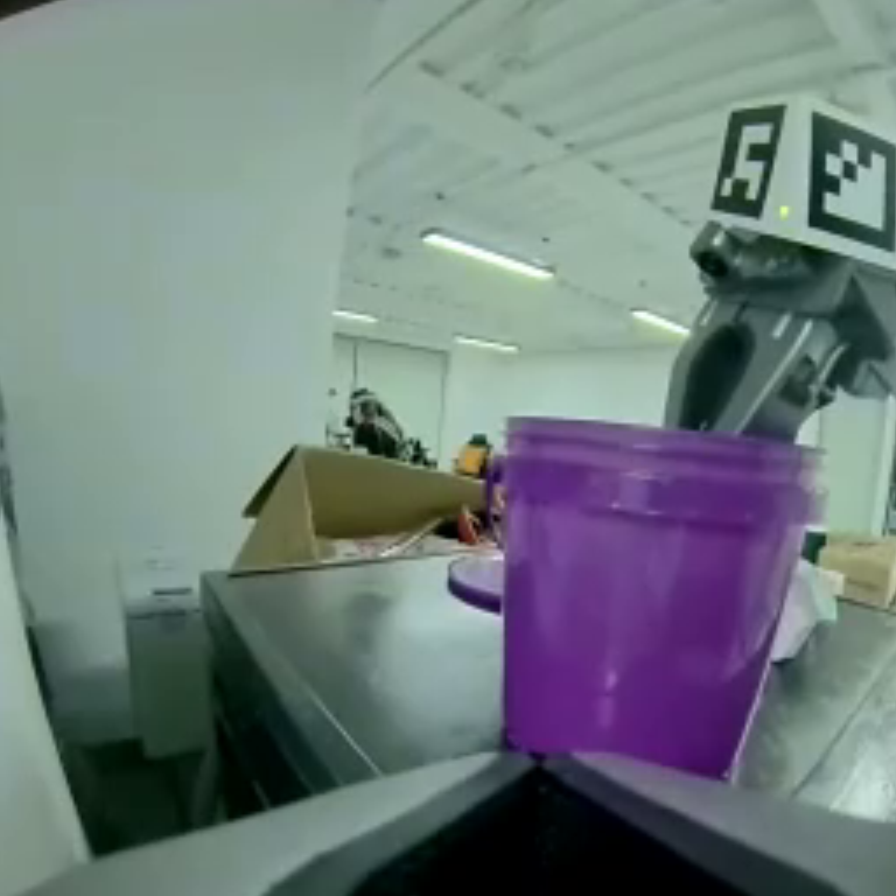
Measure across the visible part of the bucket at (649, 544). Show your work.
Actual span ~ 12.4 cm
Edges: (507, 582), (778, 612)
Apparent span = sqrt((778 - 507)**2 + (612 - 582)**2) = 273 px
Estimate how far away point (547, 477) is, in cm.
21.6
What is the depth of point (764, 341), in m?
0.228
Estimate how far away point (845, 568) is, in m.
4.230
